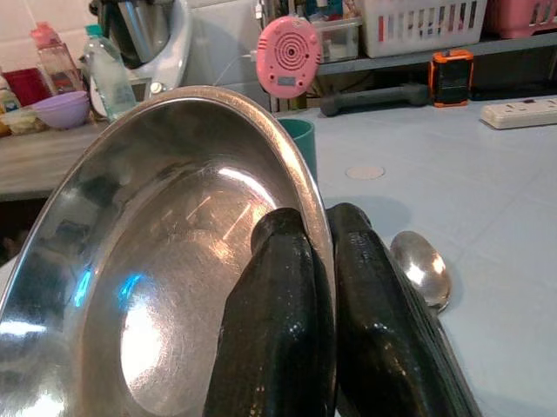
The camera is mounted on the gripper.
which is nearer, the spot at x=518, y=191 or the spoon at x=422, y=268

spoon at x=422, y=268

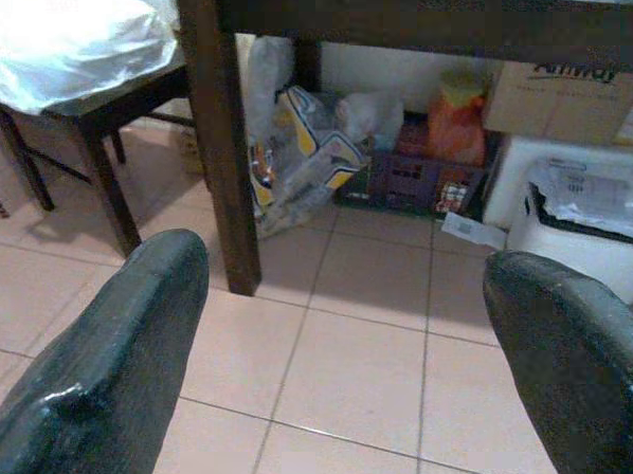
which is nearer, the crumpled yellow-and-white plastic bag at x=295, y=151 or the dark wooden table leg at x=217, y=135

dark wooden table leg

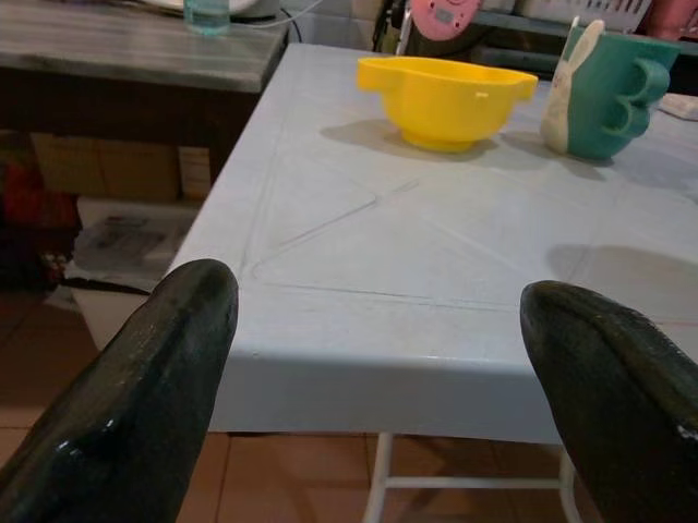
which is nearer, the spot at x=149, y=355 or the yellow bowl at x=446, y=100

spot at x=149, y=355

